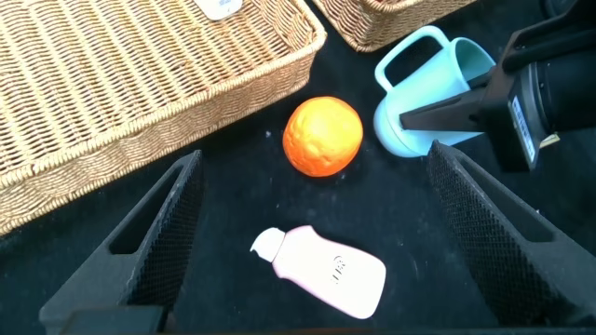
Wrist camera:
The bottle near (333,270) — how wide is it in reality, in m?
I'd estimate 0.046m.
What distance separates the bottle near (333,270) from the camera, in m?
0.252m.
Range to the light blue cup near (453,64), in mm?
It's roughly 225mm from the lens.
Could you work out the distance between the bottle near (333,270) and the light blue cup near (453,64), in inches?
It's about 7.4in.
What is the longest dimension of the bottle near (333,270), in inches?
About 4.5in.
